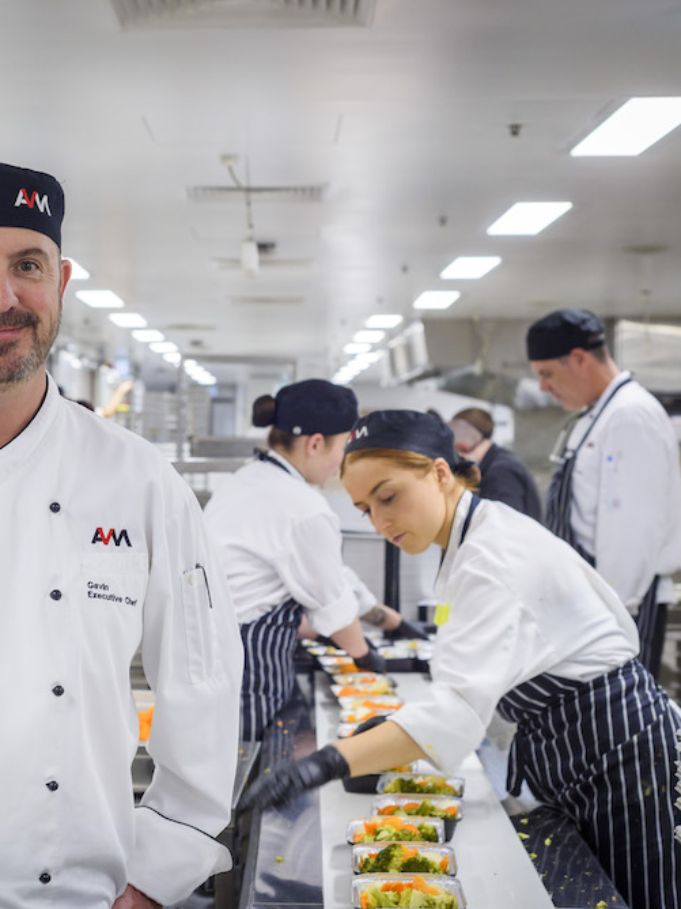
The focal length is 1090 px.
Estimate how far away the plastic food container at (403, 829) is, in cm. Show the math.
Opposite edges: (348, 830), (444, 829)
Physical size ≈ 17.0 cm
Size in pixels = √((444 - 348)² + (830 - 829)²) = 96 px
Distance = focal length × physical size / size in pixels = 1090 × 17.0 / 96 = 193.0 cm
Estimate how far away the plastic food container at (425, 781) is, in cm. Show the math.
Opposite edges: (379, 778), (464, 782)
Physical size ≈ 17.1 cm
Size in pixels = √((464 - 379)² + (782 - 778)²) = 85 px
Distance = focal length × physical size / size in pixels = 1090 × 17.1 / 85 = 219.3 cm
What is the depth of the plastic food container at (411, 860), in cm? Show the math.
Opposite edges: (352, 858), (455, 859)
Physical size ≈ 17.0 cm
Size in pixels = √((455 - 352)² + (859 - 858)²) = 103 px
Distance = focal length × physical size / size in pixels = 1090 × 17.0 / 103 = 179.9 cm
